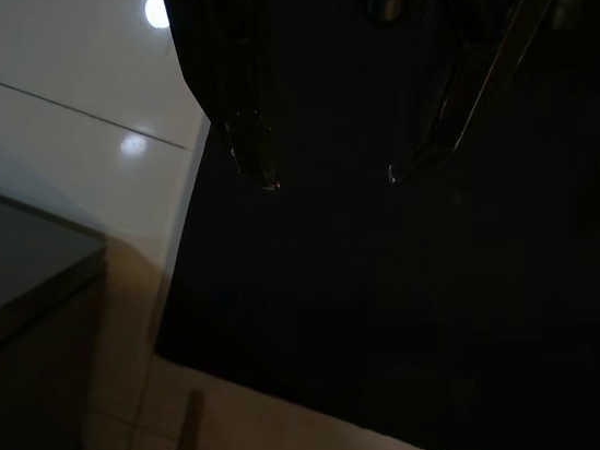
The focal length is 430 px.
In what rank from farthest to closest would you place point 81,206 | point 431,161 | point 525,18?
point 81,206
point 431,161
point 525,18

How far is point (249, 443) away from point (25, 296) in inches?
20.90

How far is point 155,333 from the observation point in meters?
0.771

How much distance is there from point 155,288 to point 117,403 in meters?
0.270

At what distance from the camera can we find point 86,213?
684 mm

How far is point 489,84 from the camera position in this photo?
70mm

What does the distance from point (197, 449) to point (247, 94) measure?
0.902m

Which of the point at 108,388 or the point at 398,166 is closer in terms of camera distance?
the point at 398,166

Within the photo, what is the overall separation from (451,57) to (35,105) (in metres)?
0.722

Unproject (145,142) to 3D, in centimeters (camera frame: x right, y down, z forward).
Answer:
(-23.3, -12.5, 65.5)

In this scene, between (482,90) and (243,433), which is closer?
(482,90)

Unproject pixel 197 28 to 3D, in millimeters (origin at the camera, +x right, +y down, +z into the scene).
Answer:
(-16, -30, 65)

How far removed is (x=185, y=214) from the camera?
684 mm

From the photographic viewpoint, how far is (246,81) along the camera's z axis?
7.1 cm

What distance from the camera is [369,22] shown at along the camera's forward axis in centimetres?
56.8

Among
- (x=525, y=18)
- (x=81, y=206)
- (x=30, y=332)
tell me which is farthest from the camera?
(x=81, y=206)

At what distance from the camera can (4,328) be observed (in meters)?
0.443

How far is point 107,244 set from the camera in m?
0.702

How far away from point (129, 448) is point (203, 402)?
193mm

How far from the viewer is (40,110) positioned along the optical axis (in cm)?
64.0

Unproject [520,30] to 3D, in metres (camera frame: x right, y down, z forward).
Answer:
(0.032, -0.029, 0.064)

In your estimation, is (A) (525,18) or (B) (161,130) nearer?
(A) (525,18)

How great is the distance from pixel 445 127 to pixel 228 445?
2.889ft
